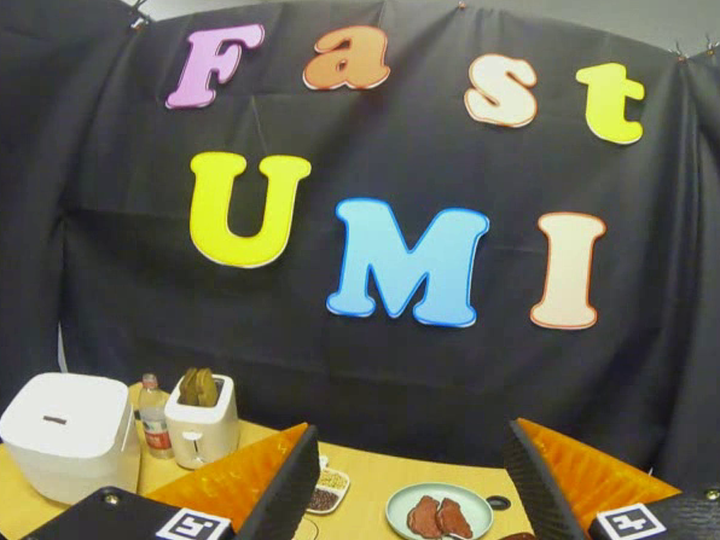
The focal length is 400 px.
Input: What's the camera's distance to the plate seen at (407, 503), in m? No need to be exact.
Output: Estimated at 0.60 m.
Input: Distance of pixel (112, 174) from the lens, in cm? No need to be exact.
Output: 93 cm.
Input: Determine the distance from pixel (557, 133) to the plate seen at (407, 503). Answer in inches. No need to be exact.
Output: Looks like 38 in.
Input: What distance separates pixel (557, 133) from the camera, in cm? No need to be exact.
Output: Estimated at 78 cm.
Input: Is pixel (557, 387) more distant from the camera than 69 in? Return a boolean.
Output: False
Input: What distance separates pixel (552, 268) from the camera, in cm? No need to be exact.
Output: Somewhere near 79 cm.
